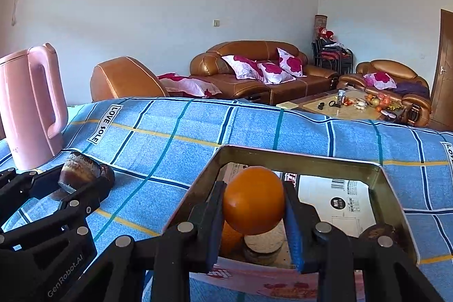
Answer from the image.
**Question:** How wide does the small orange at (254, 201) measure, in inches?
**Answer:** 1.2 inches

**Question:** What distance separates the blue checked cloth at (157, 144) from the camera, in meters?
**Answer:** 0.300 meters

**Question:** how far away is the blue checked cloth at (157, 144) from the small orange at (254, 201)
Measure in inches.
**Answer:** 9.9 inches

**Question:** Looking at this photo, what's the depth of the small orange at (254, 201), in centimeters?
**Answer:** 9.7 centimeters

